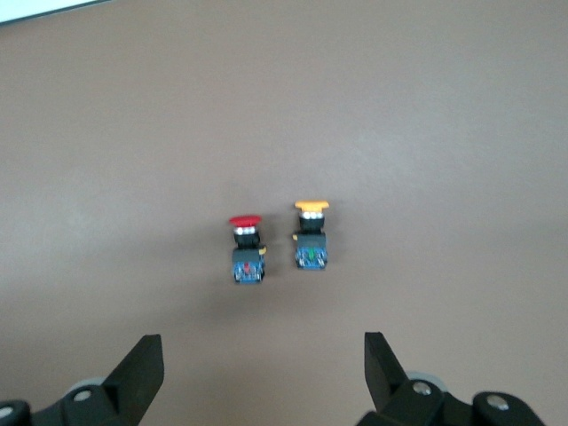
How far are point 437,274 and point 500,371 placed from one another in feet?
0.450

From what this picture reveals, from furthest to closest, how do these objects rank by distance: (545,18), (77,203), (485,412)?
(77,203), (545,18), (485,412)

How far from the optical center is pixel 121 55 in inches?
16.79

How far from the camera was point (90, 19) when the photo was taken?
428mm

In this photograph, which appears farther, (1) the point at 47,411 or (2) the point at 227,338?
(2) the point at 227,338

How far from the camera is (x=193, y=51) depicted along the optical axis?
16.40 inches

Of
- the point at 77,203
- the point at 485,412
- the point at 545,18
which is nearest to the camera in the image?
the point at 485,412

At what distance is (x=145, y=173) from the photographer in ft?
1.420

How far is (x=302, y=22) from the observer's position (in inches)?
15.79

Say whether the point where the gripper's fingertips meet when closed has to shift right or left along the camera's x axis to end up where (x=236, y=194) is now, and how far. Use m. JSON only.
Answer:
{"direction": "left", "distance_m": 0.050}

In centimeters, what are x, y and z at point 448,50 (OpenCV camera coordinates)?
(18.4, -18.7, 38.6)

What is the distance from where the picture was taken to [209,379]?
44.0 centimetres

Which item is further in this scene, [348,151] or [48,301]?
[48,301]

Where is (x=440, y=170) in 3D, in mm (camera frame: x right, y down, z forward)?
(179, -50, 396)

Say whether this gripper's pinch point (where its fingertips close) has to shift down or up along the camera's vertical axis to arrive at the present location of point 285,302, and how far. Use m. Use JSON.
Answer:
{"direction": "down", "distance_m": 0.049}

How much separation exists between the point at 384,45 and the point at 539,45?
16.7 cm

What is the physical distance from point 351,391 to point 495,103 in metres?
0.380

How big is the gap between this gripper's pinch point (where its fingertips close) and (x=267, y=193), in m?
0.269

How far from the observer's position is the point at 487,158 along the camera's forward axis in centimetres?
38.9

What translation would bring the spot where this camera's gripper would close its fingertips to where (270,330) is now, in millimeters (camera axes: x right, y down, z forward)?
(-9, 85, 265)

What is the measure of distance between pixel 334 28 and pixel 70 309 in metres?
0.489

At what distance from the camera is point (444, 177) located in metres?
0.396

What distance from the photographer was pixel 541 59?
37.7 cm

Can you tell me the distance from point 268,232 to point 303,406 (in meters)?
0.224

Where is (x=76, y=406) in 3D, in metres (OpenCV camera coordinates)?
(-0.060, 0.056, 0.098)

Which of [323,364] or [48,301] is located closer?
[323,364]

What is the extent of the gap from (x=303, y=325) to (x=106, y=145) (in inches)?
13.28
